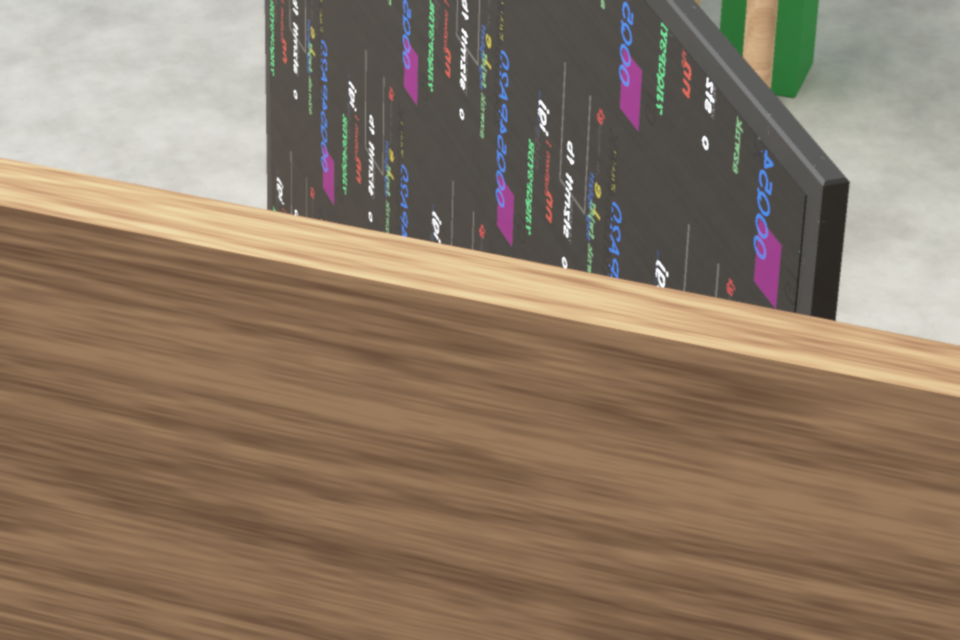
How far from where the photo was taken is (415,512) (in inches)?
30.33

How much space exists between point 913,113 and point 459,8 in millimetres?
2388

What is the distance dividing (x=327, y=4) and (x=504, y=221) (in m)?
0.213

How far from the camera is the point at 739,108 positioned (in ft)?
3.056

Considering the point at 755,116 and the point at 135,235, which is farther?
the point at 755,116

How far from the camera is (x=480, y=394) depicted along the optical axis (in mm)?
746

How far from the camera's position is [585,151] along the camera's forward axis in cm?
106.1

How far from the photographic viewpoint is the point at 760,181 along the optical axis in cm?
92.4

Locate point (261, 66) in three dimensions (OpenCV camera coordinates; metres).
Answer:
(-0.238, -0.276, 3.553)

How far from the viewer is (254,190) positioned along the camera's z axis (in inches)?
131.29

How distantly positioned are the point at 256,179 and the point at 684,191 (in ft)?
7.844

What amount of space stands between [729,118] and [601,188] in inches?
4.71

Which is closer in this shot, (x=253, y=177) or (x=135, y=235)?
(x=135, y=235)

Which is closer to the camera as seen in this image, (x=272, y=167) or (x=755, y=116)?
(x=755, y=116)

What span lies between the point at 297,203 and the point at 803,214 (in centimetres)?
56.2

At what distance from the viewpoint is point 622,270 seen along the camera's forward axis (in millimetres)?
1046

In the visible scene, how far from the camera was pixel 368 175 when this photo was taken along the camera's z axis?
4.318 feet

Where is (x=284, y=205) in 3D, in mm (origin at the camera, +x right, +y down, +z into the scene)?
(-87, -51, 1457)

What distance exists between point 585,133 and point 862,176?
236.0cm

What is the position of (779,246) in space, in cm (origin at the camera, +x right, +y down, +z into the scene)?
(8.4, -2.1, 91.9)

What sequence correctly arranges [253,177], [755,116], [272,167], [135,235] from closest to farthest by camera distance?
1. [135,235]
2. [755,116]
3. [272,167]
4. [253,177]

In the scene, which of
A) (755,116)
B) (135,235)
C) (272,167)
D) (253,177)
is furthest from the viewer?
(253,177)

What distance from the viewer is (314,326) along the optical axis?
751 mm
